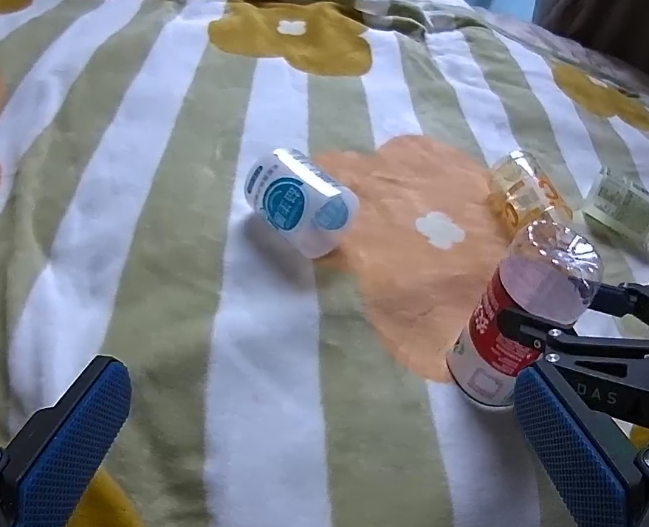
What distance separates point (116, 51) from the camera?

0.480 m

What distance separates point (176, 7) from the camera?

0.598 m

What distance separates point (522, 136) from the camera?

0.553 m

What distance separates point (343, 412) from the camera?

0.273 m

